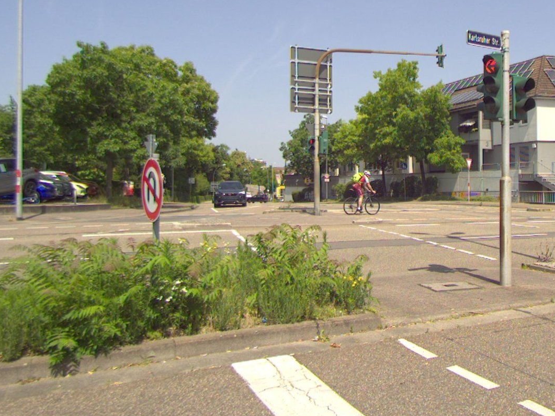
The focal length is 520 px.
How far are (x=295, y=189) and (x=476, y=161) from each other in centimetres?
3972

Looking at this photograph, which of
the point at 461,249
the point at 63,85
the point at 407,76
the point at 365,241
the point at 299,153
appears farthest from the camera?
the point at 299,153

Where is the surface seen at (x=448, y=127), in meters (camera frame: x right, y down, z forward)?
(14.13, -6.39, 40.91)

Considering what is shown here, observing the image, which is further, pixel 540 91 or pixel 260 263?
pixel 540 91

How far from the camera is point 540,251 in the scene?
994cm

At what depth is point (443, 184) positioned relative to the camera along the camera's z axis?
45333 mm

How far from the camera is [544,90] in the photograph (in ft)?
118

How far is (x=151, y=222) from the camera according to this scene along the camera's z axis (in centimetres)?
522

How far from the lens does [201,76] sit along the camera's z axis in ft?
216

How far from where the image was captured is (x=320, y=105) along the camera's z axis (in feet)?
64.5

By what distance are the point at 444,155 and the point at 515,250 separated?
29578mm

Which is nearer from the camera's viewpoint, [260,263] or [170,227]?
[260,263]

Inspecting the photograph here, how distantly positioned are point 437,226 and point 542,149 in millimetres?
26947

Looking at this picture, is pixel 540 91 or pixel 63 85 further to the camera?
pixel 540 91

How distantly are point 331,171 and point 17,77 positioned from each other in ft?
191

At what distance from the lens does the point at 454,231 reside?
13.3 metres

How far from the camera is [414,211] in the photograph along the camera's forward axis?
2117cm

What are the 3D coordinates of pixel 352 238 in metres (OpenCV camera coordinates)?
(1.81, 0.69, 12.17)

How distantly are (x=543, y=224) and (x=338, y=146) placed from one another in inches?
1552

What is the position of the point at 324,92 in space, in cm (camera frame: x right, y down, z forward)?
(182, -430, 1970)

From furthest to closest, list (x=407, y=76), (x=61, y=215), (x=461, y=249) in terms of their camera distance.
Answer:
1. (x=407, y=76)
2. (x=61, y=215)
3. (x=461, y=249)

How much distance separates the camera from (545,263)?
7.93 metres

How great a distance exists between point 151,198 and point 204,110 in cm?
5838
